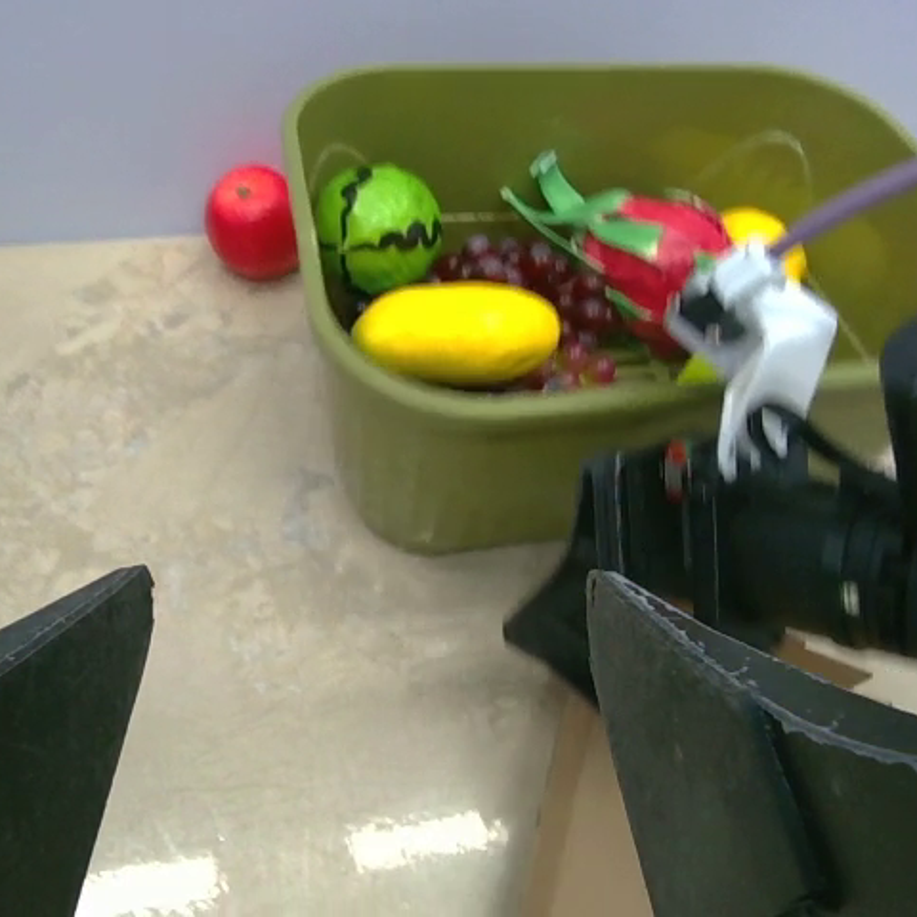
How big is the sideways gap from the hand to the green fruit bin at <447, 469>, and which way?
Answer:
2.8 centimeters to the right
Going 3 centimeters along the direction the fingers point: short of the cardboard at <583, 854> still? True or false?
Answer:
false
In order to align with the cardboard at <583, 854>, should the arm translate left or right?
Answer:
right
